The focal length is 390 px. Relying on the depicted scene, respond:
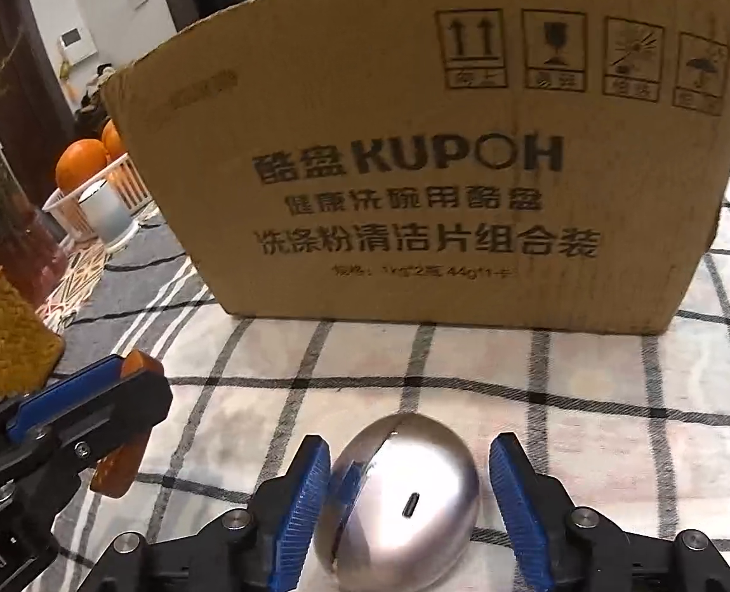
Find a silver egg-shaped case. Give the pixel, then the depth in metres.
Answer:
[402, 516], 0.091 metres

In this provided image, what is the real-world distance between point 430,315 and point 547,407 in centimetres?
6.5

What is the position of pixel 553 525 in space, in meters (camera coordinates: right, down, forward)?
(0.039, 0.048, 0.066)

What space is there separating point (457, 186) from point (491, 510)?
109mm

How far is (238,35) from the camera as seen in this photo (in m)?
0.095

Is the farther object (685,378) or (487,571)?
(685,378)

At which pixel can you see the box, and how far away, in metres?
[434, 173], 0.118 metres

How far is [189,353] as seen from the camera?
0.209 metres

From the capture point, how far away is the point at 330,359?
180 millimetres

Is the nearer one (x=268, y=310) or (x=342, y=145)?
(x=342, y=145)

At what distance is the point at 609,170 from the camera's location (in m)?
0.096

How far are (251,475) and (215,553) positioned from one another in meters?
0.089

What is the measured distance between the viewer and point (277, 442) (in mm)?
155

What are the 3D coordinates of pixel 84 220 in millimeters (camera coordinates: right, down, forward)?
(-361, -107, 401)

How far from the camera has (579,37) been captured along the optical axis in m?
0.071

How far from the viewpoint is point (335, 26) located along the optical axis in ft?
0.290

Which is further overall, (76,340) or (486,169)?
(76,340)

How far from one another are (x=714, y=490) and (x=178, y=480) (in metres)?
0.228

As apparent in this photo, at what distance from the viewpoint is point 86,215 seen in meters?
0.335
